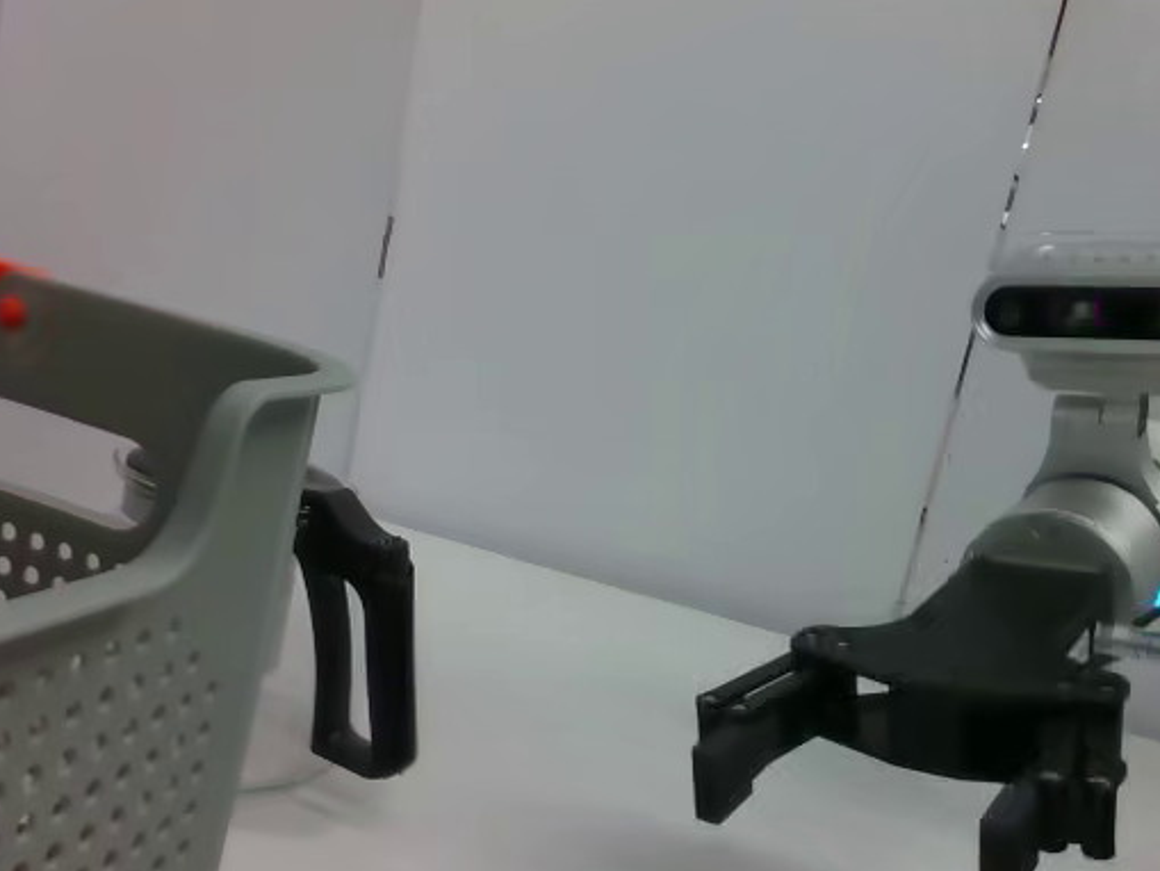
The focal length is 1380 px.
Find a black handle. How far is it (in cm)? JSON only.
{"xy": [345, 548], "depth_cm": 50.7}
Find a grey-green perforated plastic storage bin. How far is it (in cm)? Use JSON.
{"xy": [96, 650], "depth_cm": 27.3}
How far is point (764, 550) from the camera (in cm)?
91.2
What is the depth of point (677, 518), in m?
0.920
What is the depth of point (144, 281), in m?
0.683
